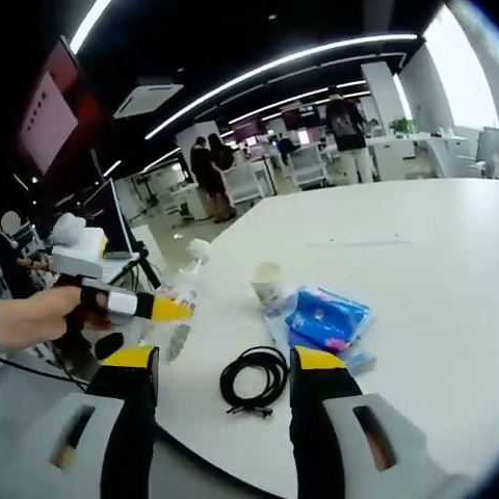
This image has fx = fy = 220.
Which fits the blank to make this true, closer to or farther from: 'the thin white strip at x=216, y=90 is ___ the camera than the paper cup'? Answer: farther from
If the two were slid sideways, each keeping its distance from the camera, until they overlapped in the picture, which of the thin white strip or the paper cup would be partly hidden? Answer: the thin white strip
